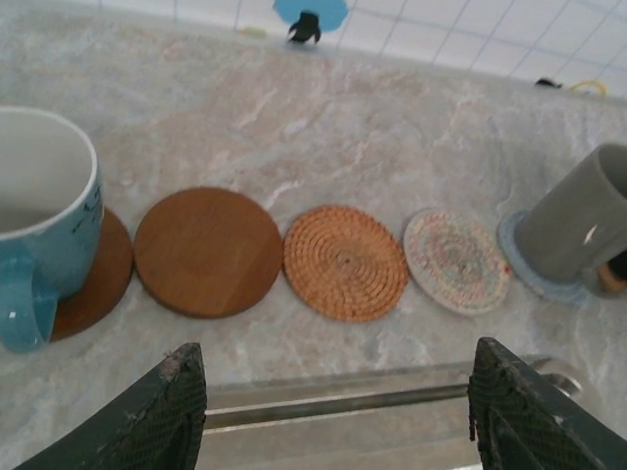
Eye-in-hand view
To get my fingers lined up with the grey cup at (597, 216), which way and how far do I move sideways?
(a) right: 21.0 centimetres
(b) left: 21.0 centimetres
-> a
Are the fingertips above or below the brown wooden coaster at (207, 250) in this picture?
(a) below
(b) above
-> a
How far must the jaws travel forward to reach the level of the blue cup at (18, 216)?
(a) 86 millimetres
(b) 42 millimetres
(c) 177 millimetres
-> c
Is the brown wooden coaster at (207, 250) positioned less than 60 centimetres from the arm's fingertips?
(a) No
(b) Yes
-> b
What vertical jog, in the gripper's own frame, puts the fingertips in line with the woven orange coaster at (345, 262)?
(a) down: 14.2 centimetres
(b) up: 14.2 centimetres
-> a
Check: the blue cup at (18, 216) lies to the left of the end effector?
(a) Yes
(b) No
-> a
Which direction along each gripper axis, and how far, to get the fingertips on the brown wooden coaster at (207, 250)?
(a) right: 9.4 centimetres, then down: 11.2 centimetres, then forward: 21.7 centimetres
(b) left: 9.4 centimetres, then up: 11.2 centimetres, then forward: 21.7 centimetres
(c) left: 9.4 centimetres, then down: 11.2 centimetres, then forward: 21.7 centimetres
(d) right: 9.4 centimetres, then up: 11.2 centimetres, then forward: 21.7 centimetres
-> c
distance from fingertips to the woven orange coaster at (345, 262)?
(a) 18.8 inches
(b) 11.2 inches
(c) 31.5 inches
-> b
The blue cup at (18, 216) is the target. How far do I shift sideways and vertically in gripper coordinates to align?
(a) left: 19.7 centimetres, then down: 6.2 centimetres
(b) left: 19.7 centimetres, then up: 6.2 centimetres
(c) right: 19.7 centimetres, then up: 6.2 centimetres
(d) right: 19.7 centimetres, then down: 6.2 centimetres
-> a
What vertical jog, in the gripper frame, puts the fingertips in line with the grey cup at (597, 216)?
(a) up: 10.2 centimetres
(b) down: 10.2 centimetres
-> b
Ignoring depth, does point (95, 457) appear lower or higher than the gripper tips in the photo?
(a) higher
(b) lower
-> b
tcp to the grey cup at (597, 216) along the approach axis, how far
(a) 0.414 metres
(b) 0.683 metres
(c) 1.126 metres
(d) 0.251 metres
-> d
